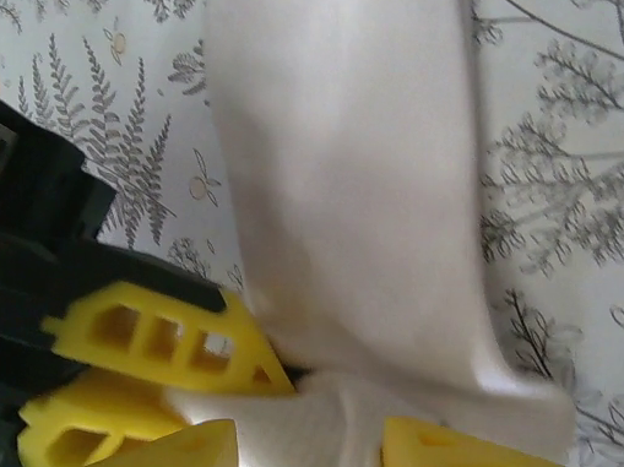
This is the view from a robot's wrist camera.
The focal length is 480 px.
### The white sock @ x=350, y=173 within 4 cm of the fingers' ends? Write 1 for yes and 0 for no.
0

